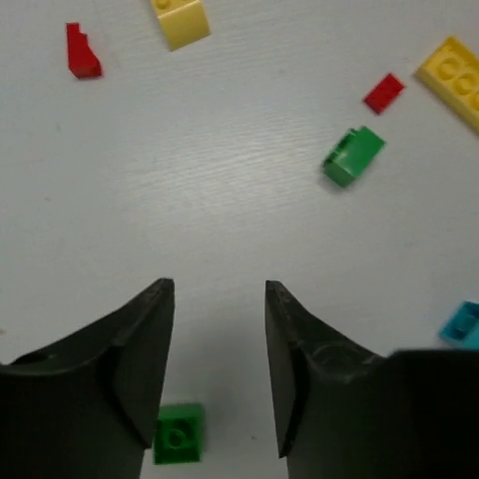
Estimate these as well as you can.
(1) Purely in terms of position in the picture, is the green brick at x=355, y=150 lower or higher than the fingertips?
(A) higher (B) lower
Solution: A
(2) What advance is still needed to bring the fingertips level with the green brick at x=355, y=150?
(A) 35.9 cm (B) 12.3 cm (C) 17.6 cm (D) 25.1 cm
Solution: B
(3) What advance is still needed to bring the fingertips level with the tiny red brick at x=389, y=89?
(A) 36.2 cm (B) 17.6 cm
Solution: B
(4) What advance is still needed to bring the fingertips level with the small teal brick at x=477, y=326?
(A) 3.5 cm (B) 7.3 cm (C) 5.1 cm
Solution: A
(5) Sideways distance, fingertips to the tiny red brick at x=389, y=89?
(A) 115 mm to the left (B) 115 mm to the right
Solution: B
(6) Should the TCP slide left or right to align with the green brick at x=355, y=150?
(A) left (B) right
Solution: B
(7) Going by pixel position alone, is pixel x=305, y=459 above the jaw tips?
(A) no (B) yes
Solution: A
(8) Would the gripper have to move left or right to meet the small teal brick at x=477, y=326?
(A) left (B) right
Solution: B
